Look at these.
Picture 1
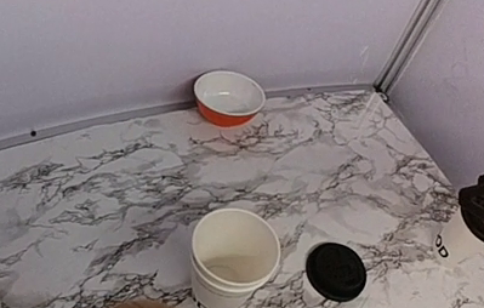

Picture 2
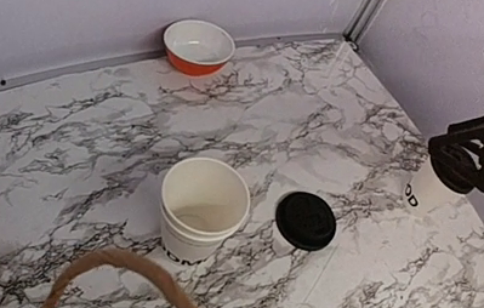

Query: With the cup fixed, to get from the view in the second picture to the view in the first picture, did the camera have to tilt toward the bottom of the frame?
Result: no
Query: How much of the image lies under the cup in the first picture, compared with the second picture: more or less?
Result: less
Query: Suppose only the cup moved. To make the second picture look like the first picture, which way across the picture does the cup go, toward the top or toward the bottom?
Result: toward the bottom
